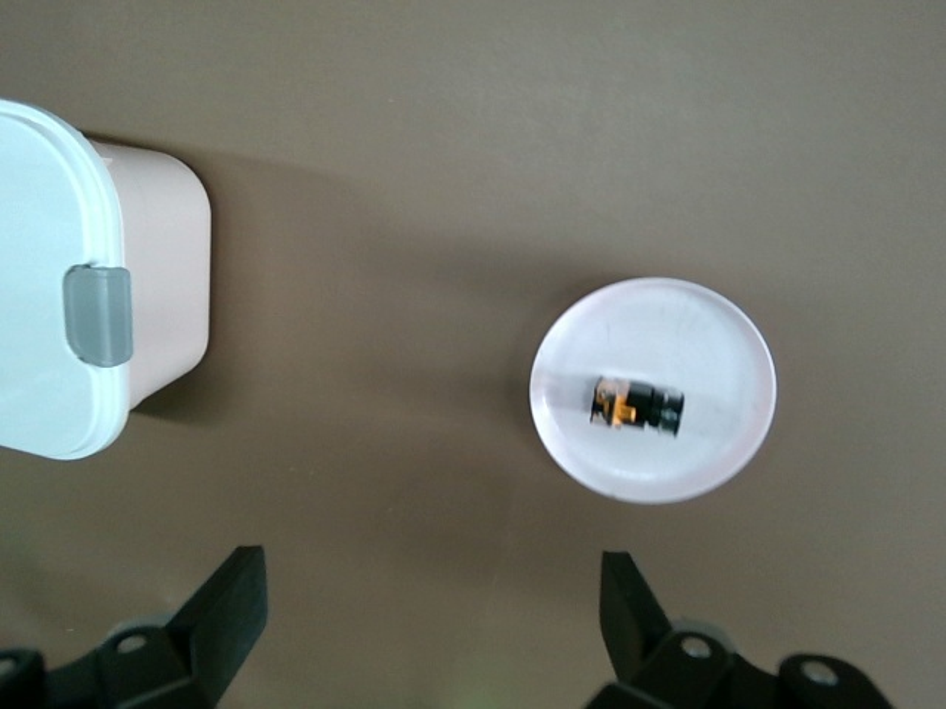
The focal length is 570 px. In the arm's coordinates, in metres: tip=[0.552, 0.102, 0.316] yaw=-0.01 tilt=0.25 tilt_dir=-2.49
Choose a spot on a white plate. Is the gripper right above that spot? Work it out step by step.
White plate: at (668, 333)
Spot straight below the gripper: (537, 325)
Gap right in the image: about 0.104 m
Gap up in the image: about -0.002 m
Image right, in the arm's axes = (cos(yaw), sin(yaw)) = (cos(-0.01), sin(-0.01)) = (1.000, -0.010)
Image up, in the arm's axes = (-sin(yaw), cos(yaw)) = (0.010, 1.000)
Move = gap right * image right + gap up * image up = 0.104 * (1.000, -0.010) + (-0.002) * (0.010, 1.000) = (0.104, -0.003) m
Target = tip + move = (0.552, 0.102) + (0.104, -0.003) = (0.656, 0.099) m
Length of the move = sqrt(0.104^2 + (-0.003)^2) = 0.104 m
Lined up (within 0.02 m)? 0.104 >= 0.02, so no
